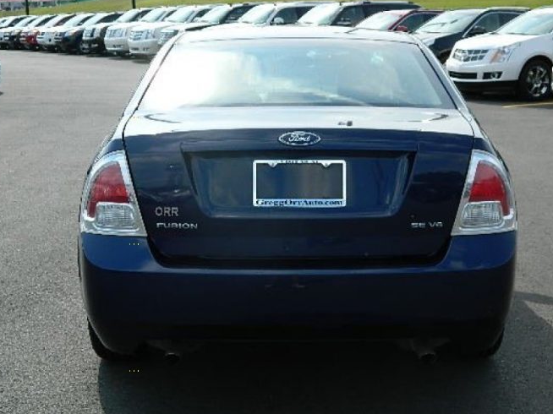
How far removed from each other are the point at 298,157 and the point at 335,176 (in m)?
0.15

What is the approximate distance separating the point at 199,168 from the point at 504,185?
119 centimetres

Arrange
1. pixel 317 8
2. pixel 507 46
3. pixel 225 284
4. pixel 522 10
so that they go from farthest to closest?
pixel 317 8
pixel 522 10
pixel 507 46
pixel 225 284

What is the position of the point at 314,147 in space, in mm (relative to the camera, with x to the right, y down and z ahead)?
(141, -219, 3737)

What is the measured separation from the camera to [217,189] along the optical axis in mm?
3747

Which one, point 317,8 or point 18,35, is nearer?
point 317,8

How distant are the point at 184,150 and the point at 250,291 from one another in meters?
0.58

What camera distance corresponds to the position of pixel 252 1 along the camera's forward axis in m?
78.1

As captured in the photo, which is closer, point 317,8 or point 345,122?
point 345,122

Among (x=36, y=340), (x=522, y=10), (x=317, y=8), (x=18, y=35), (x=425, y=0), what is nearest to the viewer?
(x=36, y=340)

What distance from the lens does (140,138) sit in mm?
3907

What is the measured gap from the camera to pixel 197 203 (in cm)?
373

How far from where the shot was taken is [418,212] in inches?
148

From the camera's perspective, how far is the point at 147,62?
3317 centimetres

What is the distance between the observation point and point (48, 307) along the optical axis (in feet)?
17.7

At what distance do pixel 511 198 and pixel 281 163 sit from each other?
0.96m

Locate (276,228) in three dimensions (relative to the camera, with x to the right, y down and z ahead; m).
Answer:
(0.00, 0.08, 3.70)

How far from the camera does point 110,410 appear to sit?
4.02m

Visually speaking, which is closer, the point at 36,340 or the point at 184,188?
the point at 184,188

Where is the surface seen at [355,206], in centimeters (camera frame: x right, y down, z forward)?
(29, 0, 373)

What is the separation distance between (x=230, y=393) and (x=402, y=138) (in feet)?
4.18

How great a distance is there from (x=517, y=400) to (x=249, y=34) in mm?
2241

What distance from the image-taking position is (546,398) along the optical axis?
4.11 meters
